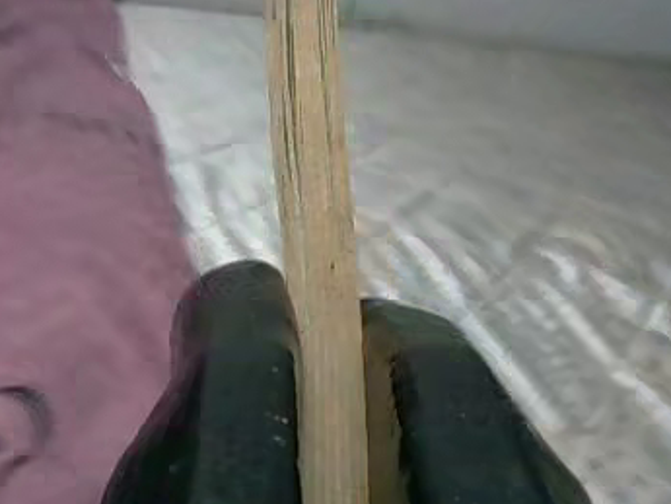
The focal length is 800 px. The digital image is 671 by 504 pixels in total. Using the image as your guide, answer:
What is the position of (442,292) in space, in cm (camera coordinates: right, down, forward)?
(7.1, 2.8, 54.4)

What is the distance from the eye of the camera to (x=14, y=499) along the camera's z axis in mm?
246

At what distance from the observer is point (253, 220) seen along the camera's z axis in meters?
0.59

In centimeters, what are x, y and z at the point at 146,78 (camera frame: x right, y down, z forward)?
(-21.3, -19.5, 87.7)

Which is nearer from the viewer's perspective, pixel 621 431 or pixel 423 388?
pixel 423 388

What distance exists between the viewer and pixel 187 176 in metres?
0.65

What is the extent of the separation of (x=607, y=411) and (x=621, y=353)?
0.07 metres

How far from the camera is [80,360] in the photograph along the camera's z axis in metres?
0.34

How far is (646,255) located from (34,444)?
0.54 m

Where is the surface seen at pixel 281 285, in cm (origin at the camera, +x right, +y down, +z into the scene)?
(-0.6, 0.4, 8.9)

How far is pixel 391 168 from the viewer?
2.465ft

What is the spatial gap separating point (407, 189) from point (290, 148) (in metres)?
0.62

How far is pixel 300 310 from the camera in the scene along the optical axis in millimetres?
86

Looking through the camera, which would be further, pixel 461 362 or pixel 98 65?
pixel 98 65

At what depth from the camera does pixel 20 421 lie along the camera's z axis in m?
0.29

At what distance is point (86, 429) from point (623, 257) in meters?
0.50

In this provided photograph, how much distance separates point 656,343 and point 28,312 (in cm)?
39.8

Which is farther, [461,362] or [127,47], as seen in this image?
[127,47]

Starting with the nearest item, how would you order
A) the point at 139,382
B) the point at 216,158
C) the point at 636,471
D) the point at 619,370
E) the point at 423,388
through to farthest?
1. the point at 423,388
2. the point at 139,382
3. the point at 636,471
4. the point at 619,370
5. the point at 216,158

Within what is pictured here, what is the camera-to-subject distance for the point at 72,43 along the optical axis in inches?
33.10

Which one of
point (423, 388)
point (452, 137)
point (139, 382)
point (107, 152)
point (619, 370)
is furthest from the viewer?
point (452, 137)

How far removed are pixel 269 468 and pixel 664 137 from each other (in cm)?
111.3

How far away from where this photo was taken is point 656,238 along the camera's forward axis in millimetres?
718
